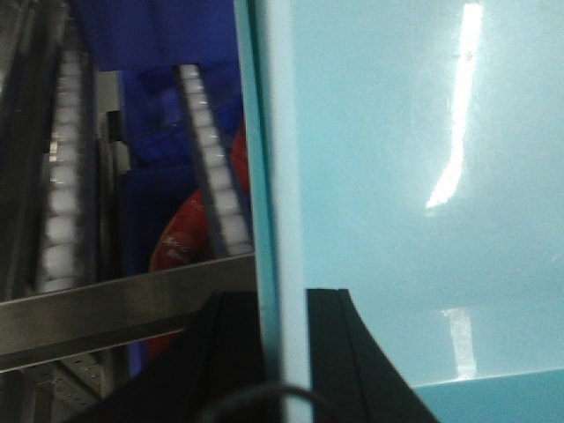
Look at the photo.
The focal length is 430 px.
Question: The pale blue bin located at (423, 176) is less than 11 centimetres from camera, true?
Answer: no

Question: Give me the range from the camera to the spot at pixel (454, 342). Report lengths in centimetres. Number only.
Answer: 19.8

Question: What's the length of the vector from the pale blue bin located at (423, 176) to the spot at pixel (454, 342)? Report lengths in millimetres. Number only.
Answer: 78

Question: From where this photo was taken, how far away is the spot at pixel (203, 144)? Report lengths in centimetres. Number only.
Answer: 56.5

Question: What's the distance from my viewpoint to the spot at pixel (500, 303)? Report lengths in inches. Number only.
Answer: 7.7

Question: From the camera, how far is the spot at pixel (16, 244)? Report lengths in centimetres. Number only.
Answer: 39.9

